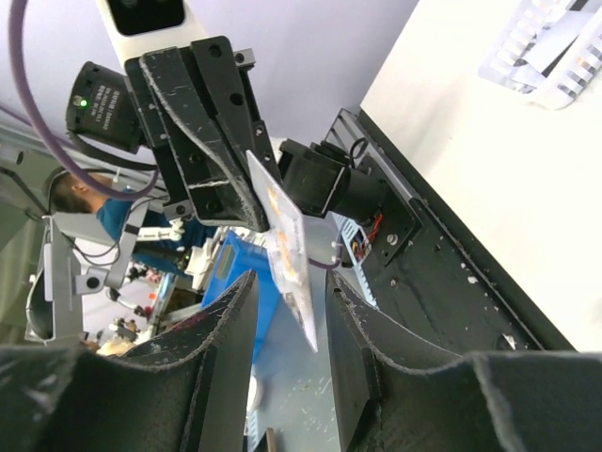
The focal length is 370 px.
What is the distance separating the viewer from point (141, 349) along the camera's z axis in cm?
7.2

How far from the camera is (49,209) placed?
29.87 inches

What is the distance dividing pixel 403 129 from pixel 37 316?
563mm

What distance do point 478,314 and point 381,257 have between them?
6.00 inches

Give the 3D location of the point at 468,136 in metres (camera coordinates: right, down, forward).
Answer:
(0.178, -0.098, 0.387)

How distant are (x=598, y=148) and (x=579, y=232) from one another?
0.206 feet

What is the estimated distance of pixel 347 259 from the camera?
0.533m

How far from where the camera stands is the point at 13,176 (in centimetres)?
55.3

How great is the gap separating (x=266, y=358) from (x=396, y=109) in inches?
19.12

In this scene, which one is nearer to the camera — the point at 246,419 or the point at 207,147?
the point at 207,147

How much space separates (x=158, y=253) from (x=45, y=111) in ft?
2.648

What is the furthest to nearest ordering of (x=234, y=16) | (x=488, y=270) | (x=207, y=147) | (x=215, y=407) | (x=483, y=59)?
(x=234, y=16)
(x=483, y=59)
(x=488, y=270)
(x=207, y=147)
(x=215, y=407)

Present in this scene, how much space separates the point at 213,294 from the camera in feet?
2.575

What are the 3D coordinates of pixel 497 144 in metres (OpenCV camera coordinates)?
(0.187, -0.080, 0.348)

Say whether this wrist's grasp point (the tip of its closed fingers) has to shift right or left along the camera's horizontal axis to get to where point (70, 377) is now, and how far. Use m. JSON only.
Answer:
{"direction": "left", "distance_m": 0.016}

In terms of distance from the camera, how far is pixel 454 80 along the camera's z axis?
43.7 centimetres

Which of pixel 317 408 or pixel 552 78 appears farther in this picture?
pixel 317 408

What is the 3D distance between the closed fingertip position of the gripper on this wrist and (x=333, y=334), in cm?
3.9

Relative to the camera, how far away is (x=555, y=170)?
0.287m

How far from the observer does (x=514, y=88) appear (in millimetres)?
346

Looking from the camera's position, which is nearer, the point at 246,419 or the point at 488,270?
the point at 488,270

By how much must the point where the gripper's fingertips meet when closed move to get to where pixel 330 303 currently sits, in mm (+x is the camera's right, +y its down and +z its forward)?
(14, 5, -22)

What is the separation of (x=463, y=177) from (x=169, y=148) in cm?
28.8

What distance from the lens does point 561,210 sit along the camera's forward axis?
0.272 meters

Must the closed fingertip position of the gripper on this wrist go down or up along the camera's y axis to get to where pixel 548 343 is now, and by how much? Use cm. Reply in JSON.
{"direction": "down", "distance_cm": 5.9}

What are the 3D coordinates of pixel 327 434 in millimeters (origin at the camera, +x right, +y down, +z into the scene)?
(33, 248, 443)

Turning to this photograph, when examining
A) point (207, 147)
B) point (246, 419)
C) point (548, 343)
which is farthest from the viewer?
point (246, 419)
